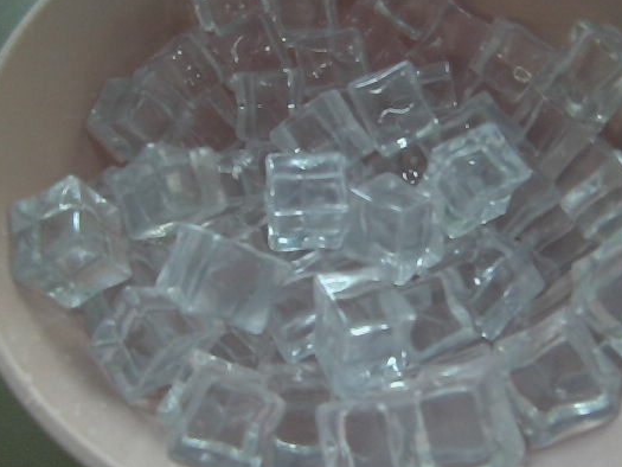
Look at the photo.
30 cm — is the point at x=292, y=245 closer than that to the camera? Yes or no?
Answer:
Yes.
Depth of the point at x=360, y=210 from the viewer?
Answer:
17 cm.
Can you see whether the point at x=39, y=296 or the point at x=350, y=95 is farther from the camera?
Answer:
The point at x=350, y=95.
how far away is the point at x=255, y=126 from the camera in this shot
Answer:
21 cm.
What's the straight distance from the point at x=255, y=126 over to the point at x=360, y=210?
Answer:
6 cm.
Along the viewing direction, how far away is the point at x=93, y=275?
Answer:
16 cm.
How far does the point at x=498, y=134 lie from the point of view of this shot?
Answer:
17 cm.
